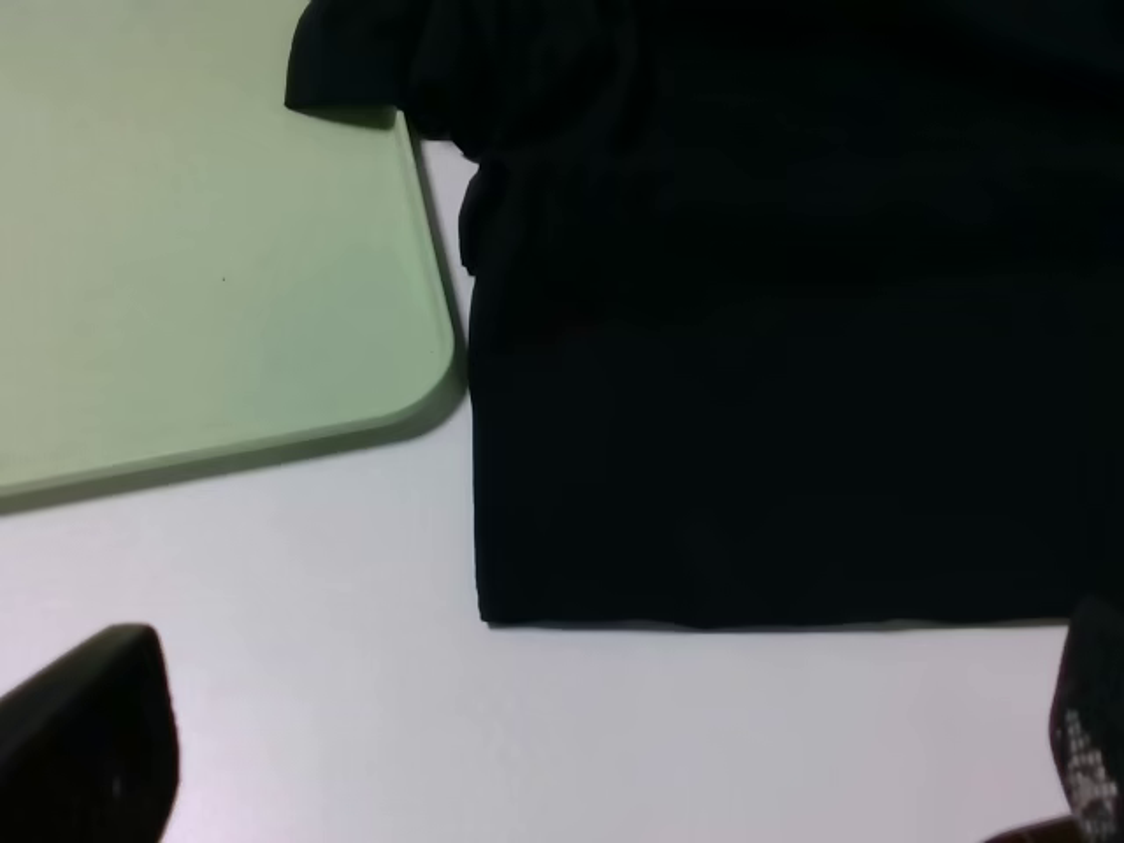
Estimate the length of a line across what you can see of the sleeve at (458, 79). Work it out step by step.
Actual span ≈ 15.1 cm
Opposite edges: (288, 79), (620, 79)
Span in the image = 620 - 288 = 332 px
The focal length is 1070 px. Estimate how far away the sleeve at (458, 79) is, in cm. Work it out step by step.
Distance = focal length × actual span / span in the image = 1070 × 15.1 / 332 = 48.7 cm
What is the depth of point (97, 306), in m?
0.43
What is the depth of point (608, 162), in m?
0.45
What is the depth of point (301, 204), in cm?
46.0
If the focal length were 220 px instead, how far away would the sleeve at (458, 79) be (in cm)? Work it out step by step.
Distance = focal length × actual span / span in the image = 220 × 15.1 / 332 = 10.0 cm
